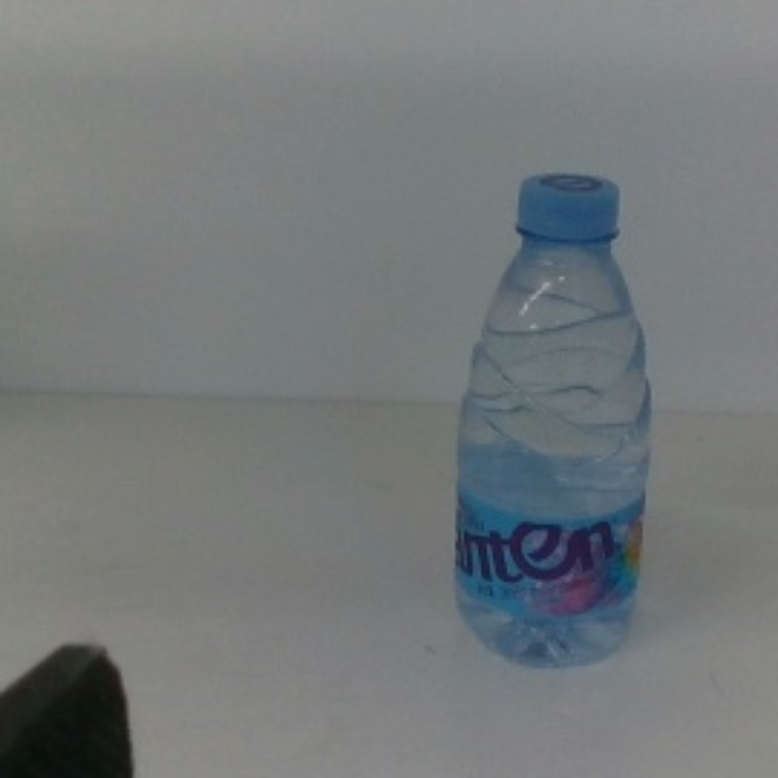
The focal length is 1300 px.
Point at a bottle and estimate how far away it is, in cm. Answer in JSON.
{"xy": [554, 401], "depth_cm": 42.8}
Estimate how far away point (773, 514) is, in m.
0.57
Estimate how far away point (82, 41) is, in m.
0.62
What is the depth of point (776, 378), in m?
0.67
